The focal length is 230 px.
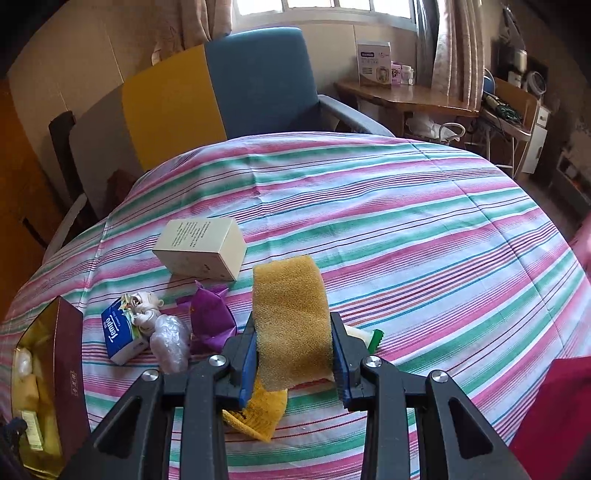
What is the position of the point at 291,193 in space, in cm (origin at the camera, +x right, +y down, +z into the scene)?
(-0.3, -9.6, 33.4)

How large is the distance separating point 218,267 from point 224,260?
0.049ft

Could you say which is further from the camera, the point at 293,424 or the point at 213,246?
the point at 213,246

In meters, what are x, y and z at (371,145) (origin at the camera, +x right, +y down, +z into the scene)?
(0.154, -0.224, 0.396)

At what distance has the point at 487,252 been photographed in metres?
0.22

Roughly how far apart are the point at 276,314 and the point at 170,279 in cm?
22.4

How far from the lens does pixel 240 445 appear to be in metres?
0.14

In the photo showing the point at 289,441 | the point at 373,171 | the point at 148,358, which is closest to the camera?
the point at 289,441

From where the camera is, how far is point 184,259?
23.3 centimetres

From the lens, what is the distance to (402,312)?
7.85 inches

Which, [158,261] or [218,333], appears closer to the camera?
[218,333]

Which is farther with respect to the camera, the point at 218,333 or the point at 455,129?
the point at 455,129

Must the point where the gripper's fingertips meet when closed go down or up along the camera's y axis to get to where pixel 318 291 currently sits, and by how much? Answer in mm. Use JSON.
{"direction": "up", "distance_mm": 20}

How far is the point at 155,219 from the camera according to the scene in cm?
35.0

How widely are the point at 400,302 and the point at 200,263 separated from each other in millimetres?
214

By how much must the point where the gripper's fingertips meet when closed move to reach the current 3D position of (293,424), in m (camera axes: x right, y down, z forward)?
(-0.001, 0.100, 0.020)

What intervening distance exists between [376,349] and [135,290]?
31.0cm

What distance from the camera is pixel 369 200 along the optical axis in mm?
304

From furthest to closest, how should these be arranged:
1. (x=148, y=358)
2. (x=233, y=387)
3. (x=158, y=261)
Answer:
(x=158, y=261) > (x=148, y=358) > (x=233, y=387)

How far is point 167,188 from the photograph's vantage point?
1.164 feet

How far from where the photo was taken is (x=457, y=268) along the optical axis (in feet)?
0.71

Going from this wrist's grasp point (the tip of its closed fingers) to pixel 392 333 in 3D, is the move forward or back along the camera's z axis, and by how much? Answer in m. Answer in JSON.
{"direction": "forward", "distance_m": 0.059}

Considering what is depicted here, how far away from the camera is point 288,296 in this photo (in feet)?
0.35

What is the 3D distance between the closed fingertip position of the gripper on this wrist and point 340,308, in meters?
0.10

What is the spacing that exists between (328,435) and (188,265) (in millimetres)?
225

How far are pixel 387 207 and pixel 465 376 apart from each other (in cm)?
23.6

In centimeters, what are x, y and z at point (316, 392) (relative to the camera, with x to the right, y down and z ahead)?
(1.9, 11.3, 16.5)
